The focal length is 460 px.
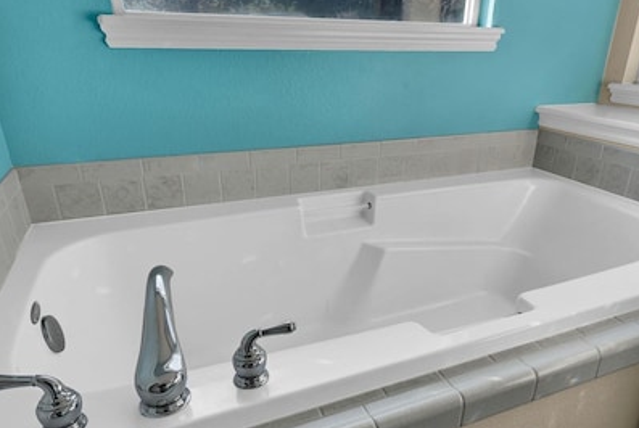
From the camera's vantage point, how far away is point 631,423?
3.36ft

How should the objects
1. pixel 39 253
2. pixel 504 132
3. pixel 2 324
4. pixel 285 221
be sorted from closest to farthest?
pixel 2 324
pixel 39 253
pixel 285 221
pixel 504 132

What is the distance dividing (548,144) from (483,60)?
46 cm

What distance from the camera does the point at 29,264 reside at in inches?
45.1

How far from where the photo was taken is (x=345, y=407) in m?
0.72

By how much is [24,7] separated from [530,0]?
155cm

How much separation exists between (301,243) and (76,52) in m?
0.78

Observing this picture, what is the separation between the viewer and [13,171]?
1.28 m

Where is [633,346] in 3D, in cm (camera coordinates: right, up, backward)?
(64, -27, -88)

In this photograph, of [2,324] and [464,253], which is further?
[464,253]

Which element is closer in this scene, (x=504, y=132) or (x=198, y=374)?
(x=198, y=374)

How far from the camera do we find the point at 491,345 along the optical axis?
0.83 meters

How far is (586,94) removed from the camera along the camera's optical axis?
188cm

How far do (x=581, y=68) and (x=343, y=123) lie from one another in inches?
41.7

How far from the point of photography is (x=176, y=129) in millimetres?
1381

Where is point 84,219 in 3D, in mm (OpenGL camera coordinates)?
(-656, -19, -1372)

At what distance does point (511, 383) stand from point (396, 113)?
3.48 ft

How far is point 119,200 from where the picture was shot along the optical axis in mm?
1393

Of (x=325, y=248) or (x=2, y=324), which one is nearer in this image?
(x=2, y=324)

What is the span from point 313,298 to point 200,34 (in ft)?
2.76

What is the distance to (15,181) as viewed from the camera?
1273mm

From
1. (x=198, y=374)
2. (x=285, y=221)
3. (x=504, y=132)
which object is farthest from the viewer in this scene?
(x=504, y=132)

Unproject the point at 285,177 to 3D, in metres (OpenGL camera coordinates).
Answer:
(-0.10, 0.11, -1.52)
